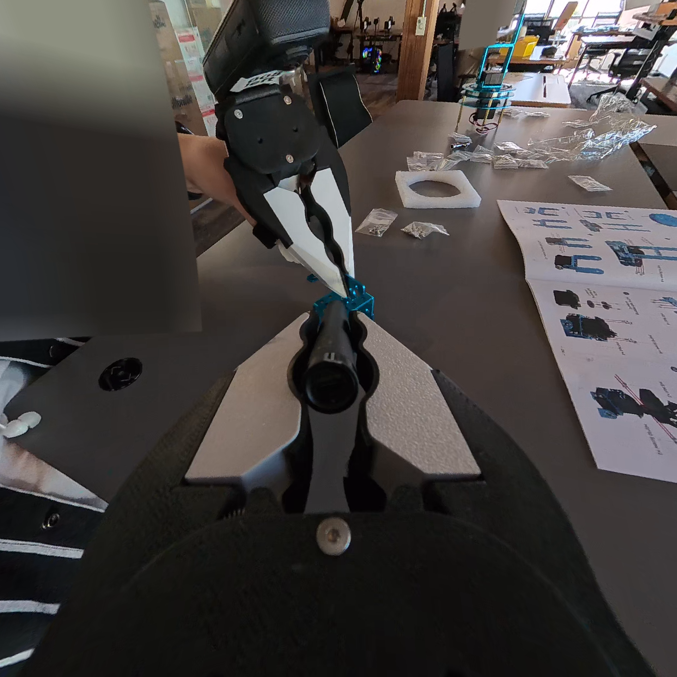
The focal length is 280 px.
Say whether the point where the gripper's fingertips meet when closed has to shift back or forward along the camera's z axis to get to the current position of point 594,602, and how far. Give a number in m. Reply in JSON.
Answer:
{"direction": "back", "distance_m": 0.107}

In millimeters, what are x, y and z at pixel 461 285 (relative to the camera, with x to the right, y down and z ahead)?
(140, -60, 323)

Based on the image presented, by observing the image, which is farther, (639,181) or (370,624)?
(639,181)

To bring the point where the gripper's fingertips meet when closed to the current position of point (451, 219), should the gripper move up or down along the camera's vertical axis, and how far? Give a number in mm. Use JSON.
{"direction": "up", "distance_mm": 163}

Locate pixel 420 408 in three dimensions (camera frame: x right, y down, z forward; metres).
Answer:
(0.023, 0.020, 0.080)

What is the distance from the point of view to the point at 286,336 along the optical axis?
0.112 metres

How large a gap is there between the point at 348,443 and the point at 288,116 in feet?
0.816

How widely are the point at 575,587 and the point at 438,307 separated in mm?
273

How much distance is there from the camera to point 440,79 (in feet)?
8.309

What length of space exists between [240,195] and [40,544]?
297 millimetres

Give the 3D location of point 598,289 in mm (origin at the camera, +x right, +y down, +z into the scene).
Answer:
(284, -54, 310)

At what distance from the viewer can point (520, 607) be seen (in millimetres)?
42

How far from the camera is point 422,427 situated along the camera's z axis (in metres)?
0.075

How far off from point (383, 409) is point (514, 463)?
1.30 inches

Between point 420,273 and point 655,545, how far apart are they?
27.9 centimetres

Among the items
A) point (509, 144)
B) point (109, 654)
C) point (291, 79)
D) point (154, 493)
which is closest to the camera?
point (109, 654)

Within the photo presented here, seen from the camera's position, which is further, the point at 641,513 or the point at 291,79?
the point at 291,79

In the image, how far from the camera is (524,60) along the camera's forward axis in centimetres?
306.9

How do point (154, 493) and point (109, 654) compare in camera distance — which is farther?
point (154, 493)

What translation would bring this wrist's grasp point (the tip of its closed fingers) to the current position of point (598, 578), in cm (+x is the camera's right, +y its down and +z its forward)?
(14.7, 14.7, 0.5)

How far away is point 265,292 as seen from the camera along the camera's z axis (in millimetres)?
323

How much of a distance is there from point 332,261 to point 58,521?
30.1 cm

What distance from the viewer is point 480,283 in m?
0.326

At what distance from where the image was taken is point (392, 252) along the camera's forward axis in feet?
1.207

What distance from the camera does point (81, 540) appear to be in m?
0.233

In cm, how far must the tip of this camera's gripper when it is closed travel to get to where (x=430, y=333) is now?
15.6

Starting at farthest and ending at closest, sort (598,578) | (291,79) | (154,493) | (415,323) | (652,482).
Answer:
1. (291,79)
2. (415,323)
3. (652,482)
4. (598,578)
5. (154,493)
